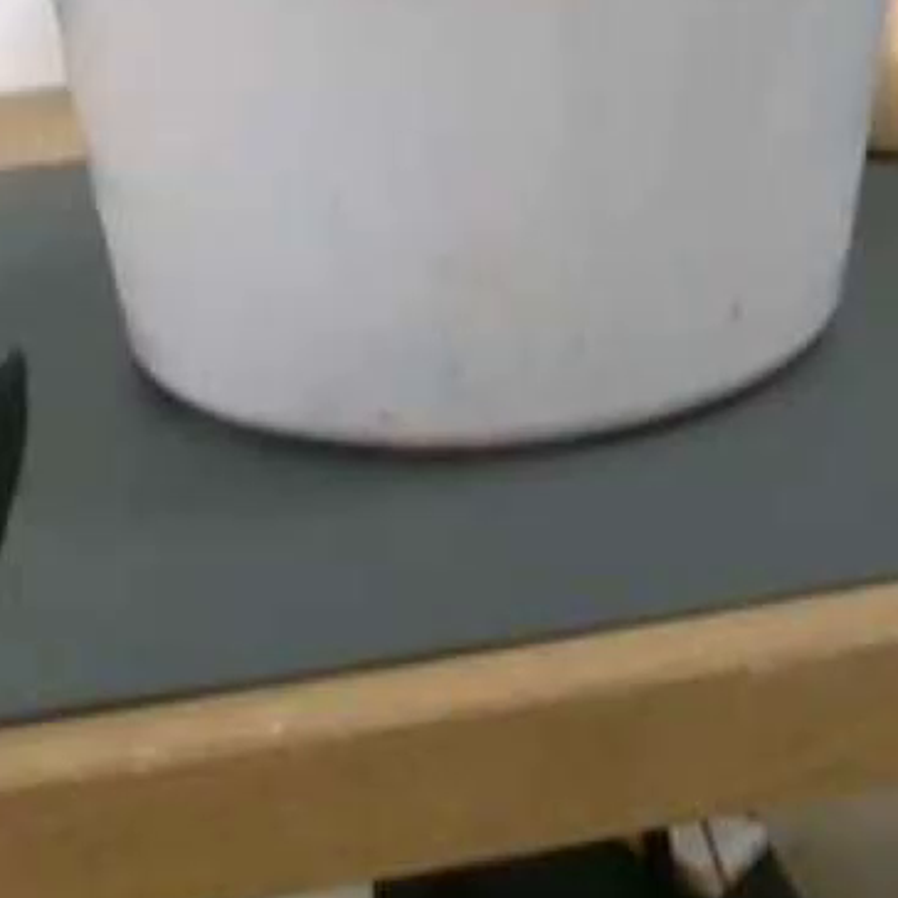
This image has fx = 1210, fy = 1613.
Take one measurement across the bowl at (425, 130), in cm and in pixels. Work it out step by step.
True size ≈ 18.4 cm
Edge pixels: (88, 145), (869, 112)
Size in the image = √((869 - 88)² + (145 - 112)²) = 782 px
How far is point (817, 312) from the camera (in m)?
0.301
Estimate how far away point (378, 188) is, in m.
0.244
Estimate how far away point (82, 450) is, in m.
0.290
